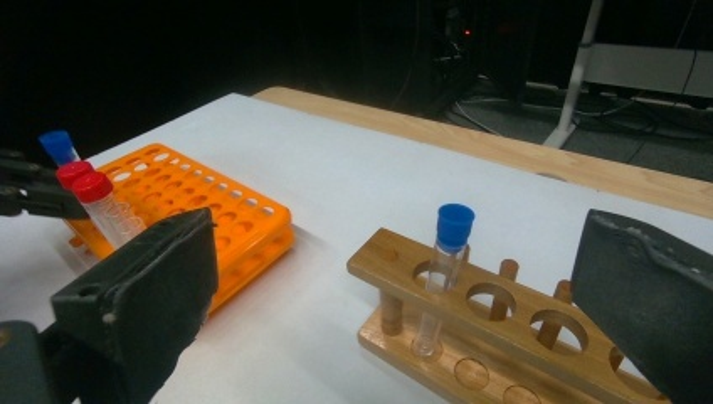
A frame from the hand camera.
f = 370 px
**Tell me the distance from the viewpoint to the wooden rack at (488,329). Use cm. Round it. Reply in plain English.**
The camera is separated from the wooden rack at (488,329) by 16 centimetres.

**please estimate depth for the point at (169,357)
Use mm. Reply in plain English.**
From the viewpoint of this photo, the point at (169,357) is 69 millimetres away.

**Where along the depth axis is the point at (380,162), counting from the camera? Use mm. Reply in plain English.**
Relative to the camera, the point at (380,162) sits at a depth of 440 millimetres.

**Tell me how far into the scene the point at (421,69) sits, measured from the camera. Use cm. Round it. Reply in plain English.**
The z-distance from the camera to the point at (421,69) is 160 centimetres.

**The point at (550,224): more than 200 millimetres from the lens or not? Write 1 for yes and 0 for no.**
1

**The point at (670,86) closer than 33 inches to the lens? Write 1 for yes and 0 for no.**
0

